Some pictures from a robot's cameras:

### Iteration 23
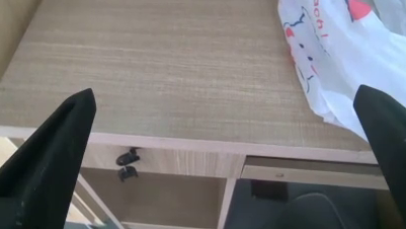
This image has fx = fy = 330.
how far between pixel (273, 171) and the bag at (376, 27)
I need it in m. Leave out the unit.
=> 0.223
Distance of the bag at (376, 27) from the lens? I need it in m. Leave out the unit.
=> 0.285
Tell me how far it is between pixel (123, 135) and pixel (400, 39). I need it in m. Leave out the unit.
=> 0.268

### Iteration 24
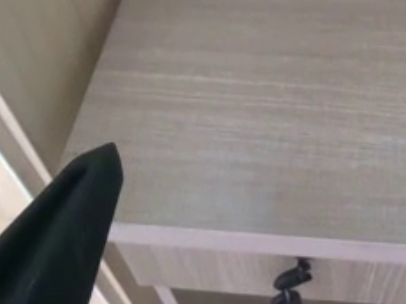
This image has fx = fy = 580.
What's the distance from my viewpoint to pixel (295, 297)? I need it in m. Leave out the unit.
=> 0.395
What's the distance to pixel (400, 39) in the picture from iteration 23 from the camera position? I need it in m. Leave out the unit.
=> 0.275
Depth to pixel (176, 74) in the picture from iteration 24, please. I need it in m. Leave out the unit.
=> 0.432

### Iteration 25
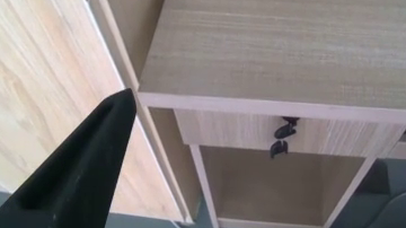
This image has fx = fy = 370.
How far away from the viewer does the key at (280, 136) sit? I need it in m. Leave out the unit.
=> 0.415
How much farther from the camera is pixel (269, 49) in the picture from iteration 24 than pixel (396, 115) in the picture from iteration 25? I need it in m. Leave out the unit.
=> 0.073
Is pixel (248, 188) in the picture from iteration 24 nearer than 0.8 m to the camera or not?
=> yes
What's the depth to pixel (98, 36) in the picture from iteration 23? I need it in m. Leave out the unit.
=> 0.428
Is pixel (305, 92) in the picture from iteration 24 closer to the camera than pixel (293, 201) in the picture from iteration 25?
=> yes
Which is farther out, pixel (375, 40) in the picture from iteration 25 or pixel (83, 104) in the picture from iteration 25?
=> pixel (83, 104) in the picture from iteration 25
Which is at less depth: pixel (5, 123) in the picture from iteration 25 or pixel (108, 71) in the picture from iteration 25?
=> pixel (108, 71) in the picture from iteration 25
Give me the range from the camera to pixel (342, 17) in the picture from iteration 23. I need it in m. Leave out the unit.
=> 0.314
